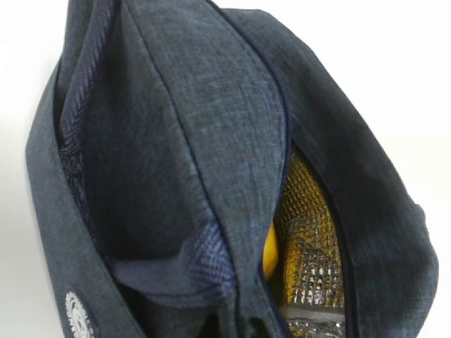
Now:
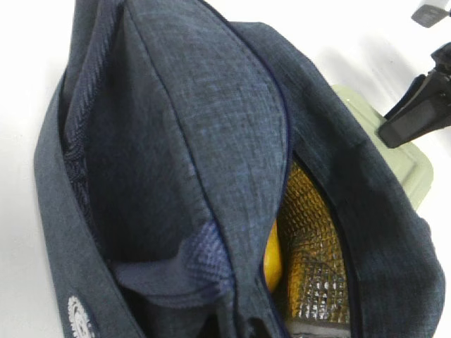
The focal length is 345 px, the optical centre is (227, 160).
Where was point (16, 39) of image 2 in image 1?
[9, 28]
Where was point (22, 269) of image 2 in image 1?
[19, 260]
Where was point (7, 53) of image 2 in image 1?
[0, 43]
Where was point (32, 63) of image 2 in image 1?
[25, 52]
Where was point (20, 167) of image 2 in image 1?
[16, 159]
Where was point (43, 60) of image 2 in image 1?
[37, 49]
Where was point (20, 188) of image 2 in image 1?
[16, 179]
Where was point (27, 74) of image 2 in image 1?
[21, 64]
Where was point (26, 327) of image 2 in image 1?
[24, 318]
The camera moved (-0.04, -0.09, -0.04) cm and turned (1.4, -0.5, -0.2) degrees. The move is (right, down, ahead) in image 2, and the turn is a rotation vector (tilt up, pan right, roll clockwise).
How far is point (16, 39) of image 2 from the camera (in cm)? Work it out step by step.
In image 1: (9, 28)
Lens distortion: small
With the camera's turn undone = (9, 28) rotated by (-1.4, 0.5, 0.2) degrees = (16, 38)
Shift in y = 38 - 39 = -1 px, too small to triangulate
Depth ≈ 34.1 cm
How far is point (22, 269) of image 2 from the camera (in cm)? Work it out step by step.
In image 1: (19, 260)
Lens distortion: small
With the camera's turn undone = (19, 260) rotated by (-1.4, 0.5, 0.2) degrees = (21, 268)
Shift in x = 21 - 22 = -1 px, too small to triangulate
Depth ≈ 27.7 cm
